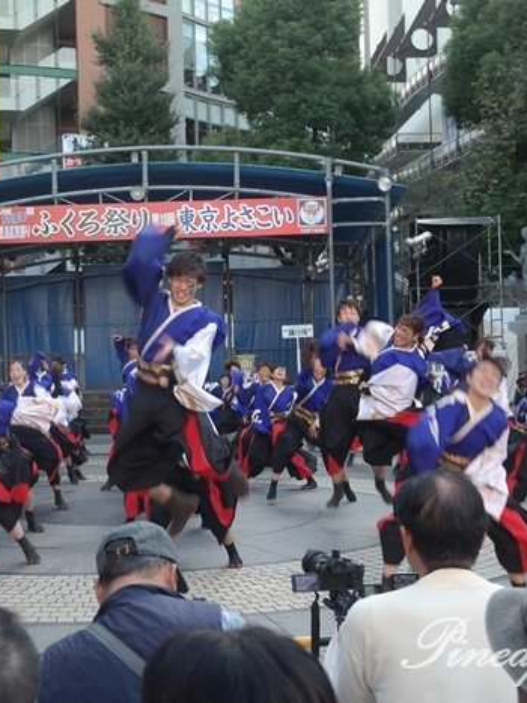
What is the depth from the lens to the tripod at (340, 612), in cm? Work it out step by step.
Opposite edges: (363, 588), (313, 655)
True size across the line of sight ≈ 29.3 cm
Size in pixels = √((363 − 313)² + (655 − 588)²) = 84 px
Focal length ≈ 940 px
Distance = focal length × true size ÷ size in pixels = 940 × 29.3 ÷ 84 = 327.9 cm
